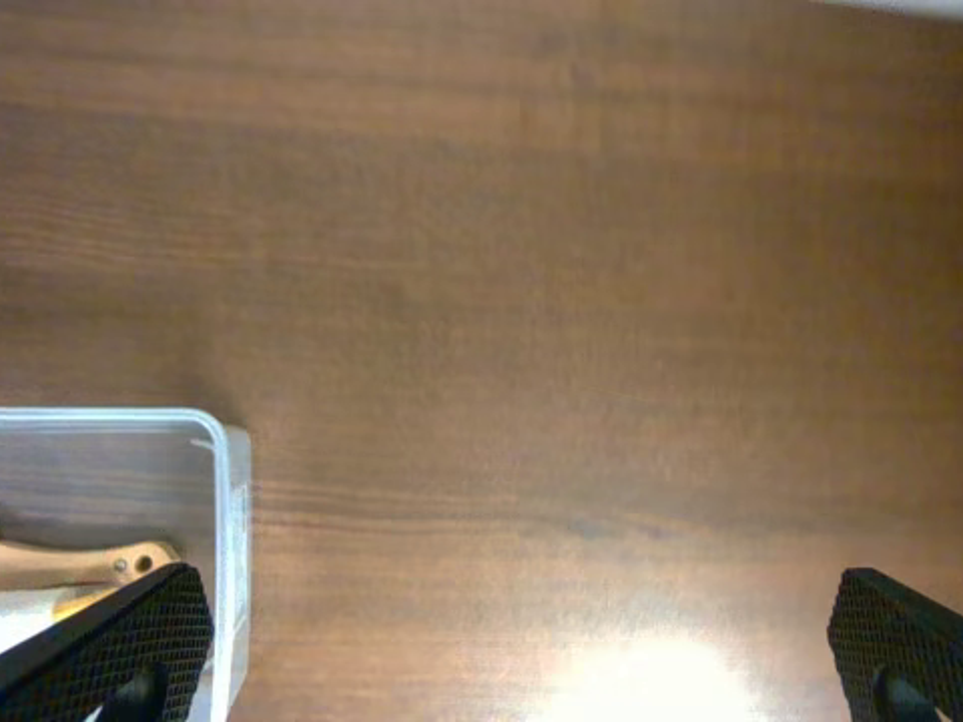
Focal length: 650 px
What is the remaining forward travel for the fingers to reach the container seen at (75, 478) in millimetres?
265 millimetres
Lateral shift needed to align the end effector with the container in millimetres?
Left: 278 millimetres
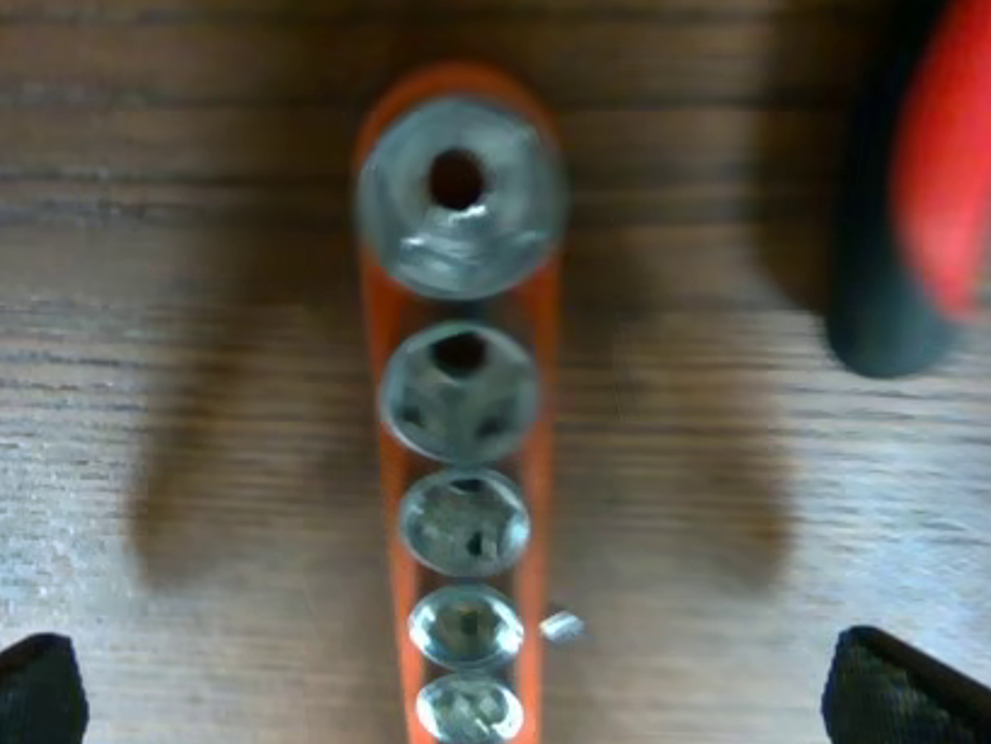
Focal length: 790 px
Lateral shift needed to align the end effector with the orange socket strip in millimetres?
Right: 6 millimetres
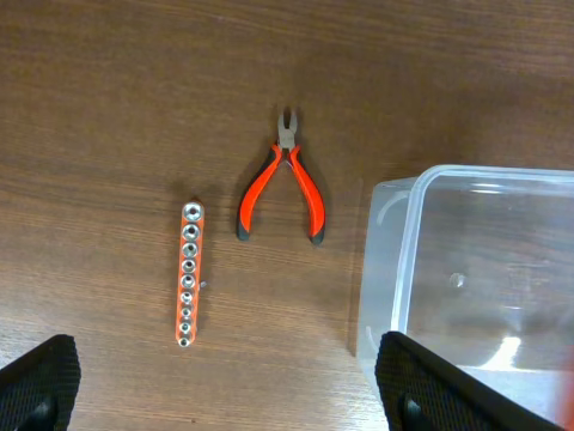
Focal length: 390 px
Lateral shift needed to align the end effector with the orange socket strip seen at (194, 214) in millimetres?
Left: 29 millimetres
